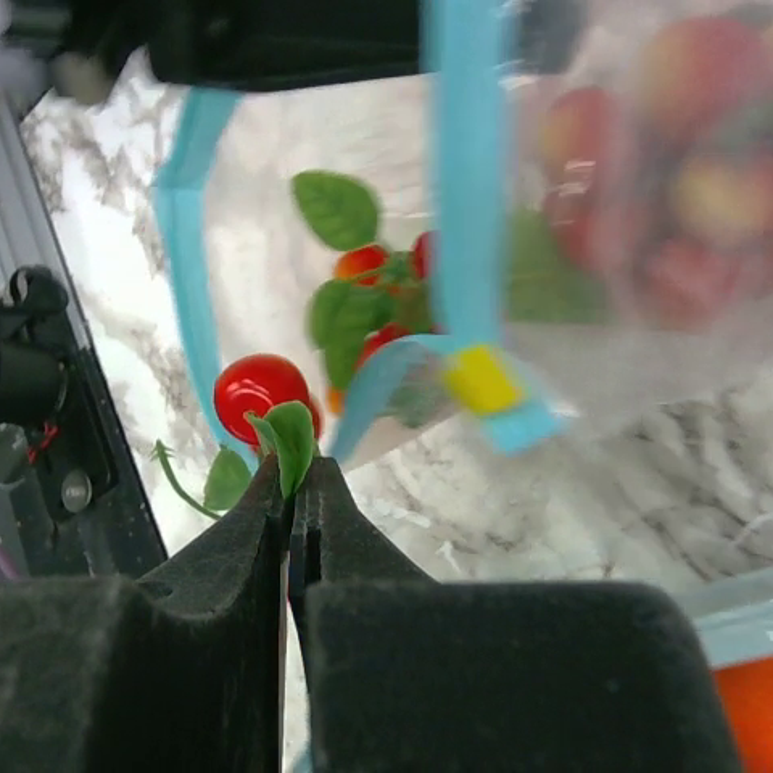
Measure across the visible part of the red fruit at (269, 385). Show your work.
True size ≈ 2.3 cm
Endpoints: (221, 420), (296, 367)
Size in the image = √((296 - 221)² + (420 - 367)²) = 92 px
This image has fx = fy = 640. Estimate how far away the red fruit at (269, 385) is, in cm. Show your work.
Distance = focal length · true size / size in the image = 640 · 2.3 / 92 = 16.0 cm
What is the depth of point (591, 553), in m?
0.296
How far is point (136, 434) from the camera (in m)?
0.444
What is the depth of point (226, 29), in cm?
12.0
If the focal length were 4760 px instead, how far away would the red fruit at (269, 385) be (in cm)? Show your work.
Distance = focal length · true size / size in the image = 4760 · 2.3 / 92 = 119.0 cm
